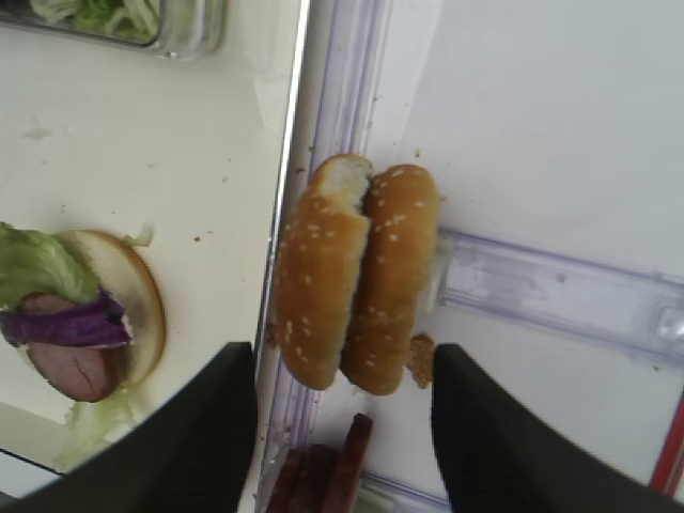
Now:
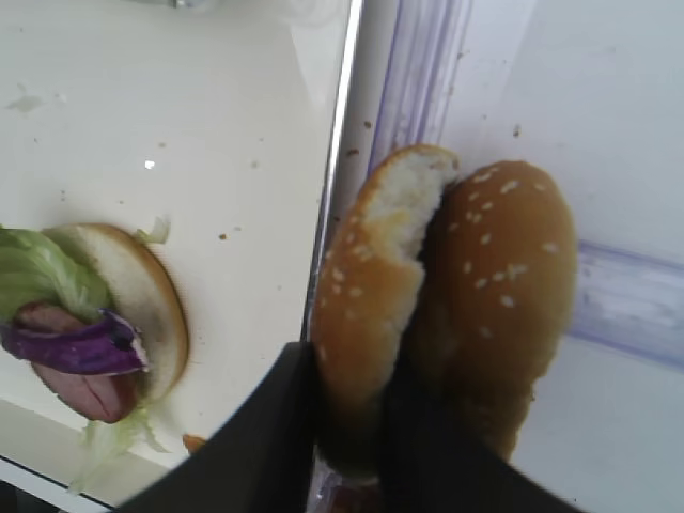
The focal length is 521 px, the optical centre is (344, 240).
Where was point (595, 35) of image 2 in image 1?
[464, 86]
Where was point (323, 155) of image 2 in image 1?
[278, 171]
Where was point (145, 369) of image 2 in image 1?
[132, 342]
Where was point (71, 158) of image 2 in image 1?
[73, 178]
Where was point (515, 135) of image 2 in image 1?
[416, 156]
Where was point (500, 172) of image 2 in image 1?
[395, 167]
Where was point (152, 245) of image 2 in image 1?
[138, 248]
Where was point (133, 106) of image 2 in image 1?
[129, 136]
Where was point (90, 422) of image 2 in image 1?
[76, 403]
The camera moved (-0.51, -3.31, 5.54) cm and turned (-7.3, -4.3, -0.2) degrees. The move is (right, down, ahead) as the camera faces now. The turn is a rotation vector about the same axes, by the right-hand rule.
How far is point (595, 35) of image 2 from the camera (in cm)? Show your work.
In image 1: (464, 86)
Lens distortion: small
Without the rotation = (464, 86) rotated by (7.3, 4.3, 0.2) degrees = (514, 7)
Parallax in x = 514 − 595 = -81 px
Pixels from centre = 514 − 344 = 170 px
Depth = (focal length × move right − pixels from centre × move ahead) ÷ parallax = (521 × (-0.51) − 170 × 5.54) ÷ (-81) = (-265.71 − 941.8) ÷ (-81) = -1207.51 ÷ (-81) = 14.9 cm
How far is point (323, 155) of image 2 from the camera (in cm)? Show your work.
In image 1: (278, 171)
Lens distortion: small
Without the rotation = (278, 171) rotated by (7.3, 4.3, 0.2) degrees = (317, 102)
Parallax in y = 102 − 155 = -53 px
Pixels from centre = 102 − 240 = -138 px
Depth = (focal length × move down − pixels from centre × move ahead) ÷ parallax = (521 × (-3.31) − (-138) × 5.54) ÷ (-53) = (-1724.51 − (-764.52)) ÷ (-53) = -959.99 ÷ (-53) = 18.1 cm
